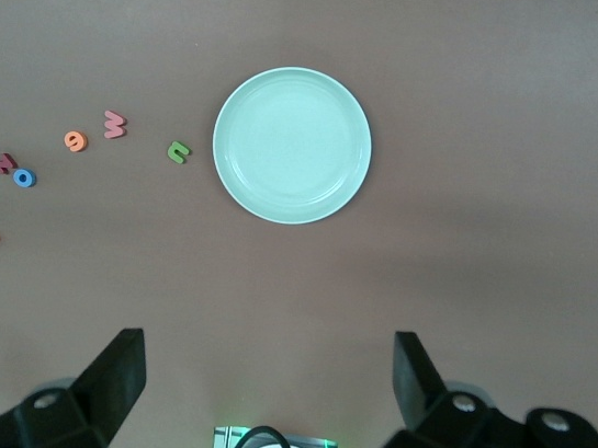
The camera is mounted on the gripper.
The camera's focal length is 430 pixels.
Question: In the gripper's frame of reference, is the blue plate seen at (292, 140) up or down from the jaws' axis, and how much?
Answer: up by 7.4 cm

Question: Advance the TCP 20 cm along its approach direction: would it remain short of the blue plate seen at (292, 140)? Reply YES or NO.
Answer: YES

